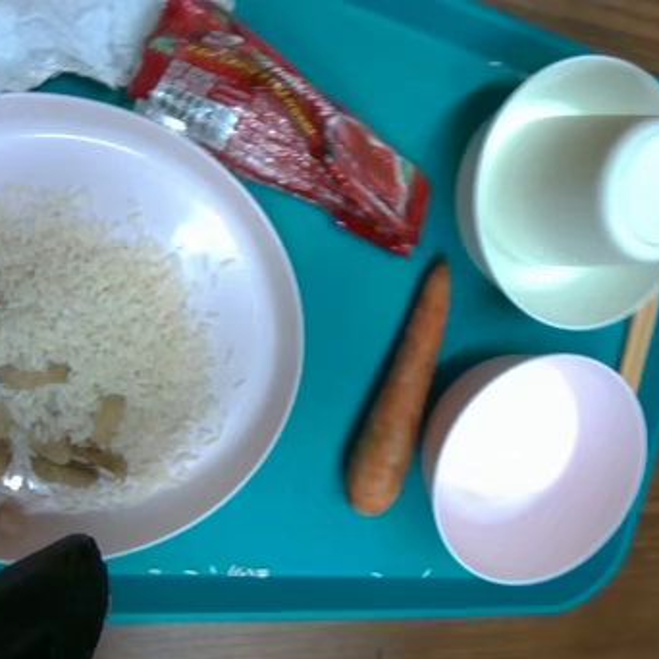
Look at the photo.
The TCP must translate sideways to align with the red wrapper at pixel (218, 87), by 7.3 cm left.
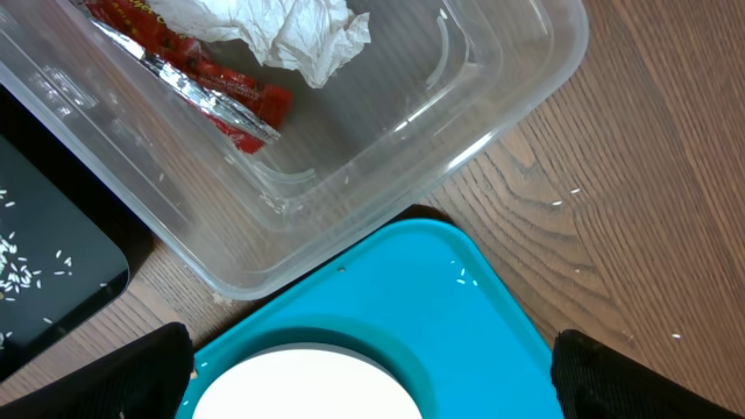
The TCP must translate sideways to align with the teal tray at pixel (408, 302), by 2.6 cm right.
